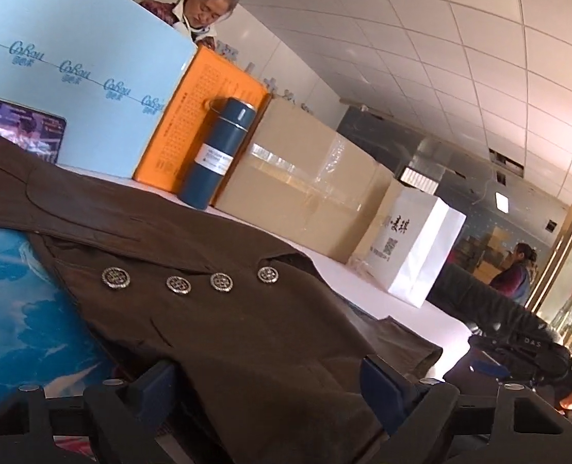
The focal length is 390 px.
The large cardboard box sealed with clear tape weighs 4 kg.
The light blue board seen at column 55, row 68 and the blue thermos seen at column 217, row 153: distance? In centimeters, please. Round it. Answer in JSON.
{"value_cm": 35}

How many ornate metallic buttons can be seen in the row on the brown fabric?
There are four buttons.

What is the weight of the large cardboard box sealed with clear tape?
The large cardboard box weighs 4 kg.

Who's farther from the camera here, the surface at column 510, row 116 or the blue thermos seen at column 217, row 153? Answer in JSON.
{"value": "surface at column 510, row 116"}

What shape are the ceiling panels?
Rectangular or square tiles

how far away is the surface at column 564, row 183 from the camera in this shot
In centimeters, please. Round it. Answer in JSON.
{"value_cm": 394}

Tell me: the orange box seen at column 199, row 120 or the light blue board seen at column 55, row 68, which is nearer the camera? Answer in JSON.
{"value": "light blue board"}

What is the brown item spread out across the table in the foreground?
It is a piece of clothing.

